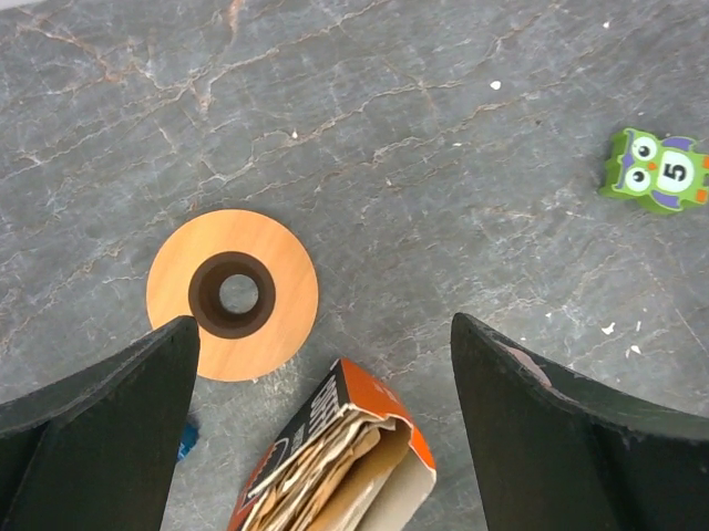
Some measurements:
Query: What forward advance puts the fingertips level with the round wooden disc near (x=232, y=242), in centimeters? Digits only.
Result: 14.5
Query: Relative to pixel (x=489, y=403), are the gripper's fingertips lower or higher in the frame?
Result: higher
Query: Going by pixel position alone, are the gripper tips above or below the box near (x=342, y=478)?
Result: above
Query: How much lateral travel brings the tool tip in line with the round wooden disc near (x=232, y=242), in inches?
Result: left by 2.5
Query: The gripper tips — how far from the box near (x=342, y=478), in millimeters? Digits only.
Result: 127
